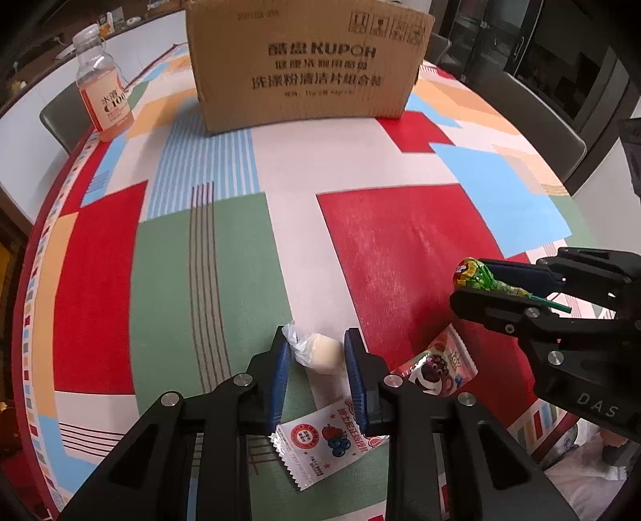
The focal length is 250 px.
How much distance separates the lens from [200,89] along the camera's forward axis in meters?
0.16

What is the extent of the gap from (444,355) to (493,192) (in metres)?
0.20

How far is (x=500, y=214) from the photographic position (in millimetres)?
198

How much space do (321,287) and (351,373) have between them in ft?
0.21

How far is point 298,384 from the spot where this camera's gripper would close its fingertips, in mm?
28

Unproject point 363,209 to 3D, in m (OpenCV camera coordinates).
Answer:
(0.035, -0.048, 0.179)

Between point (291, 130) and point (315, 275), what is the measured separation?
0.537ft

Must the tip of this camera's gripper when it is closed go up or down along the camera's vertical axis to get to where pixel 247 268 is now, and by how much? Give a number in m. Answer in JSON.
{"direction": "up", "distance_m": 0.037}

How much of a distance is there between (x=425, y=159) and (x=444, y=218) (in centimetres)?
8.0

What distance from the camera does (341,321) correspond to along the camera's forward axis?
0.463ft

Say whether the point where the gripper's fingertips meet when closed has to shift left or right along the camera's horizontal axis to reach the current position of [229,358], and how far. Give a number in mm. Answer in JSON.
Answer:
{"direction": "left", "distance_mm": 49}

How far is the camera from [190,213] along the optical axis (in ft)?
0.55

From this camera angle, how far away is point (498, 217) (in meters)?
0.20

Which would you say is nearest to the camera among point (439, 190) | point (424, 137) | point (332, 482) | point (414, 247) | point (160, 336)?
point (332, 482)

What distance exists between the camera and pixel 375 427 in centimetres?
6.5

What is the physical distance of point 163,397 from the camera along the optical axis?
0.06 m

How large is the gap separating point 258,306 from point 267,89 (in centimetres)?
19.6

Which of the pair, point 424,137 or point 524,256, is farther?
point 424,137

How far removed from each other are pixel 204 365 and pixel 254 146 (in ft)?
0.63

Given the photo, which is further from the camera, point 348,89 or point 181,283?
point 348,89

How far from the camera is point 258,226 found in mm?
165

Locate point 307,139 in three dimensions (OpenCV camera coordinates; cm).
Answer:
(-1.0, -12.9, 21.4)

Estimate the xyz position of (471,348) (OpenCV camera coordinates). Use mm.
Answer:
(103, 51, 137)

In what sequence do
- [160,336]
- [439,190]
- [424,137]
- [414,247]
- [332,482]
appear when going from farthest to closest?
1. [424,137]
2. [439,190]
3. [414,247]
4. [160,336]
5. [332,482]

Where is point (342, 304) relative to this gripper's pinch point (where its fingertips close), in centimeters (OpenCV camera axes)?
(1.5, -1.6, 1.5)

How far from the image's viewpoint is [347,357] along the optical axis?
0.11m
